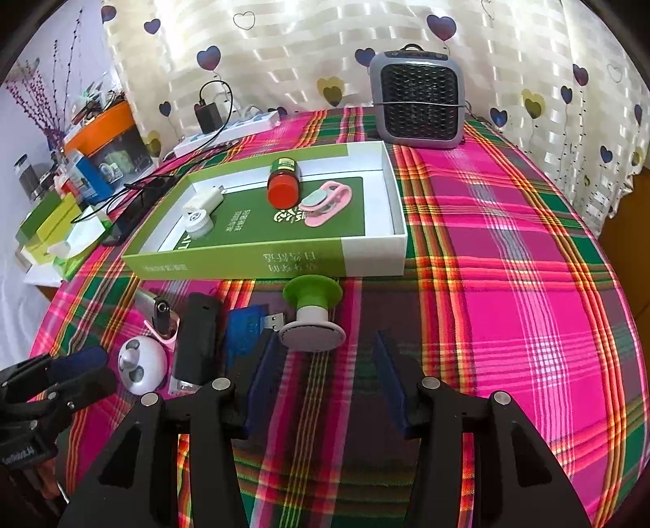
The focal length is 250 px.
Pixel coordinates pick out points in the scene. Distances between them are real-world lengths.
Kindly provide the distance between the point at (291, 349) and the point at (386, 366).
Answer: My estimate is 5.4 cm.
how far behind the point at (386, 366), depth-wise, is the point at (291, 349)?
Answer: That's about 3.5 cm.
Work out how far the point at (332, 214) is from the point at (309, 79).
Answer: Roughly 43.0 cm in a straight line.
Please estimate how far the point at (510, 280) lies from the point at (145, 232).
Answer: About 32.1 cm.
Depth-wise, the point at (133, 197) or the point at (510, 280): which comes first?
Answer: The point at (510, 280) sits closer.
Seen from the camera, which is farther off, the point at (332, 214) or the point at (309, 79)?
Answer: The more distant is the point at (309, 79).
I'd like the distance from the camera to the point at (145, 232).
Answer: About 20.6 cm from the camera.
